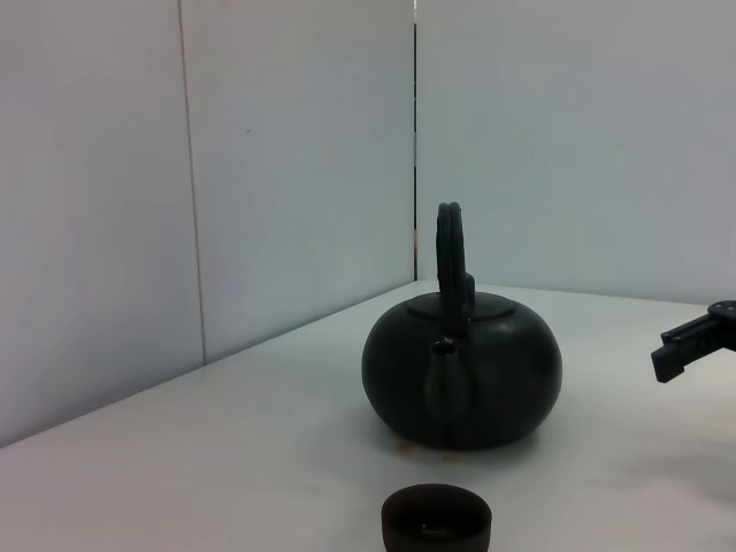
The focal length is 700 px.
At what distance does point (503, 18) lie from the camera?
85.1 centimetres

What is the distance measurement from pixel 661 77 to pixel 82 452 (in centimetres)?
68.8

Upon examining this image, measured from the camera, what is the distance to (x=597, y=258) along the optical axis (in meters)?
0.86

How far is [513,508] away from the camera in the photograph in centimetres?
38.7

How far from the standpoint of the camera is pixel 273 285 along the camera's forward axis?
729 millimetres

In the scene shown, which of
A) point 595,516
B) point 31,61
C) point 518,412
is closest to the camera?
point 595,516

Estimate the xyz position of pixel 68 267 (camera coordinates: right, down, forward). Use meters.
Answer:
(-0.219, -0.009, 0.531)

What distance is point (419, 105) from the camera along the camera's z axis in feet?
3.04

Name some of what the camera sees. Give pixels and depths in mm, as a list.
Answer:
- teapot (462, 373): 421 mm
- teacup (436, 523): 340 mm

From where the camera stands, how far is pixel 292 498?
1.332ft

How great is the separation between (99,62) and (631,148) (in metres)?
0.58

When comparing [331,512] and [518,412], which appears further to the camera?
[518,412]

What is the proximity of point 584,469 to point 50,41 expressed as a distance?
0.46 m

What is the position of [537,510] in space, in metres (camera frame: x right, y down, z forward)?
(0.097, 0.126, 0.385)

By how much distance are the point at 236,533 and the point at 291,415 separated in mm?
156

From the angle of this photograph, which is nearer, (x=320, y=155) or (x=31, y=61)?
(x=31, y=61)

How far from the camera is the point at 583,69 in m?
0.82

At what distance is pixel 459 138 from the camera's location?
910 mm
